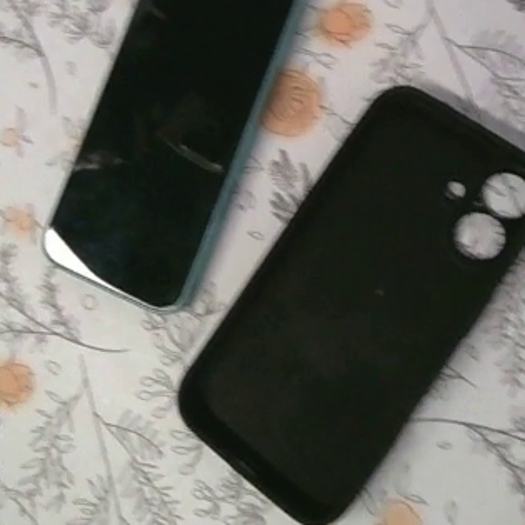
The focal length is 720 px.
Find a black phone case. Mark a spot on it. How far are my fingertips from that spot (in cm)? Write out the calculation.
Where the fingertips would meet: pixel (329, 410), depth ≈ 9.5 cm
Black phone case: pixel (362, 300), depth ≈ 26.4 cm
Forward = object depth - fingertip depth = 26.4 - 9.5 = 16.9 cm
Right of the fingertips ≈ 1.6 cm
Down from the fingertips ≈ 1.9 cm
Distance = sqrt(forward^2 + right^2 + down^2) = sqrt(16.9^2 + 1.6^2 + 1.9^2) = 17.1 cm
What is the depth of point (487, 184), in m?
0.262
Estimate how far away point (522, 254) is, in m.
0.256
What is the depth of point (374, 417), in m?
0.256
